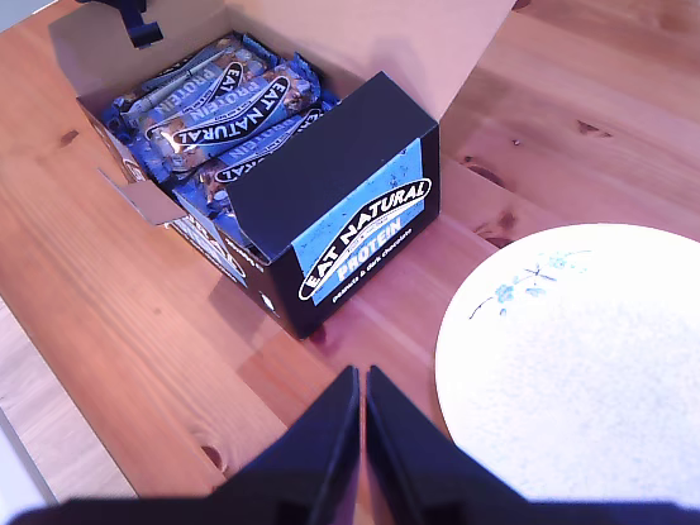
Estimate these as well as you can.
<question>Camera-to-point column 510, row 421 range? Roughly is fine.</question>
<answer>317mm</answer>
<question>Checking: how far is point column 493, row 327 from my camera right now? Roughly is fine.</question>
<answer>348mm</answer>
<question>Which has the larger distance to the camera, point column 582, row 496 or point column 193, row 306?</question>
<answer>point column 193, row 306</answer>
